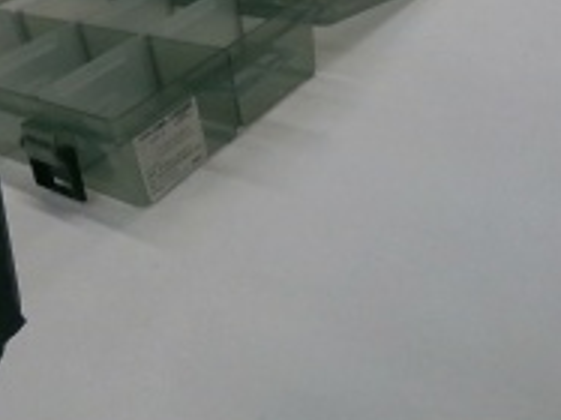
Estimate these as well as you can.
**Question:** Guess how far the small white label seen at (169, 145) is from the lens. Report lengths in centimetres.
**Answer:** 25

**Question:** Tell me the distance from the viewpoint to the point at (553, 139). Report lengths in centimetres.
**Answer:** 25

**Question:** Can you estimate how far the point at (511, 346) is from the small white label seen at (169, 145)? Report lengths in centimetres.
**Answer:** 14

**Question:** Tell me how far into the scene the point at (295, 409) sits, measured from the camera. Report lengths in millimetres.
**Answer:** 174

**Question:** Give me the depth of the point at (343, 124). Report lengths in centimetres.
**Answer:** 29

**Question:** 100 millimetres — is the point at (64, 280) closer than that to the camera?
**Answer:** no

